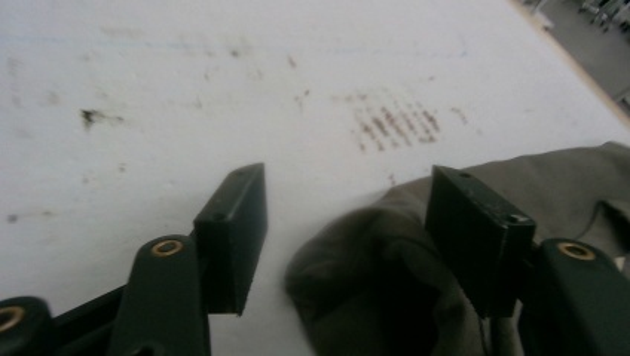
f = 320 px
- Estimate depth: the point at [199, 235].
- 0.069 m
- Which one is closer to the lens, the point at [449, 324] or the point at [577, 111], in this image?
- The point at [449, 324]
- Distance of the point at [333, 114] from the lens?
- 0.173 m
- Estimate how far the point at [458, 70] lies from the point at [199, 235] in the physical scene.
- 0.259 m
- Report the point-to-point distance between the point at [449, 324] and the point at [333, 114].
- 0.115 m
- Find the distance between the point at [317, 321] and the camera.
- 0.095 m
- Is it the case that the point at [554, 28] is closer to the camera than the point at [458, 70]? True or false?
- False
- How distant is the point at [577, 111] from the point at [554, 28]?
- 3.631 m
